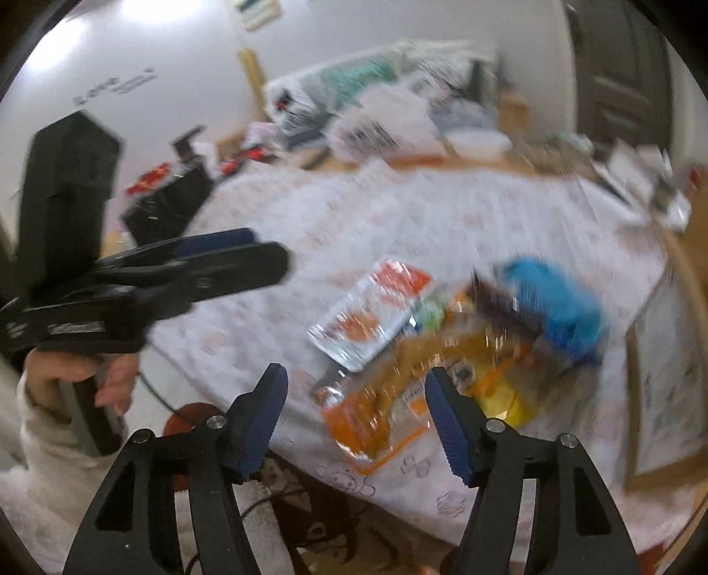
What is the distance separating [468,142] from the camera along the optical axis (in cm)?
46.4

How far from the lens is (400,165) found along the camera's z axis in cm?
49.7

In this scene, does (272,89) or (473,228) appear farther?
(272,89)

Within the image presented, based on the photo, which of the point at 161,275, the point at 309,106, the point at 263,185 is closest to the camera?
the point at 161,275

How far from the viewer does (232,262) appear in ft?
0.328

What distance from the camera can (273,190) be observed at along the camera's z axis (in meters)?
0.523

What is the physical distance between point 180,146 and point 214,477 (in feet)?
2.766

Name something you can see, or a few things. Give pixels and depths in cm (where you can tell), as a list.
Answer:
- crinkly orange bag [398, 389]: 18.3 cm
- cardboard box [664, 376]
- blue packet [553, 301]: 15.6 cm

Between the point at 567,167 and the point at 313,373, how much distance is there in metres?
0.569

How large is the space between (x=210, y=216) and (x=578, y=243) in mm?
611

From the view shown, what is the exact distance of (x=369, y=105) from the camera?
41.8 cm

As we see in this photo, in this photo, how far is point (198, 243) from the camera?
6.49 inches

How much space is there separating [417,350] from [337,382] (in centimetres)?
7.4

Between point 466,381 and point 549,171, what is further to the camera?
point 549,171

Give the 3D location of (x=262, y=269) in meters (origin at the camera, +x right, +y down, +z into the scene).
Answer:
(-0.038, -0.013, 0.109)

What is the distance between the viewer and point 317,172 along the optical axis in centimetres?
59.2

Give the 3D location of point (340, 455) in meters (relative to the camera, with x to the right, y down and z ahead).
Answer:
(-0.009, 0.115, 0.180)

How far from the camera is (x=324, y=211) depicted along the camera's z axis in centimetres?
37.5
